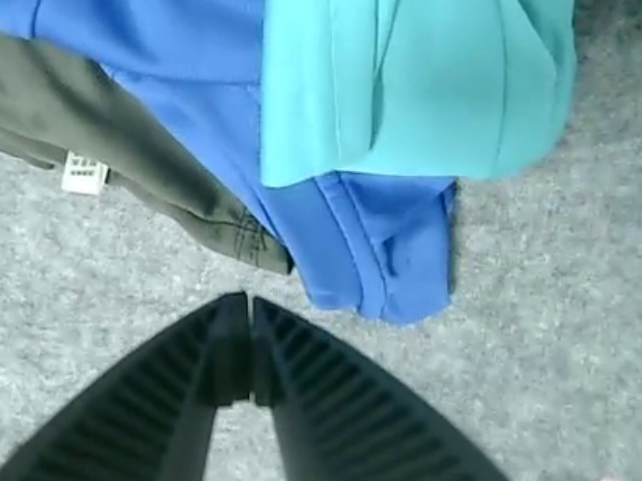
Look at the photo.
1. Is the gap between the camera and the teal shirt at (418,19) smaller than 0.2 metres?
yes
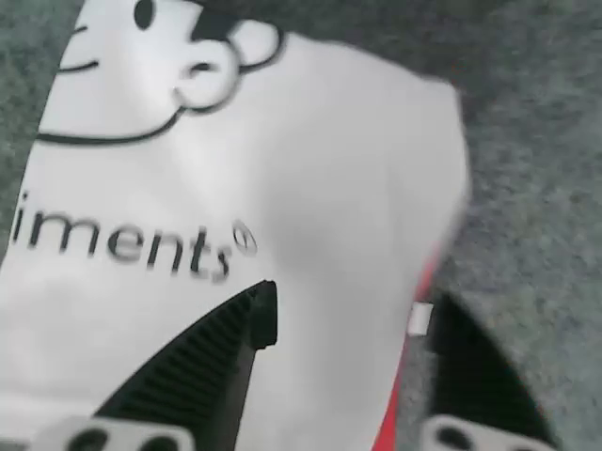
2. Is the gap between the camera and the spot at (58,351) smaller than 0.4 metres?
yes
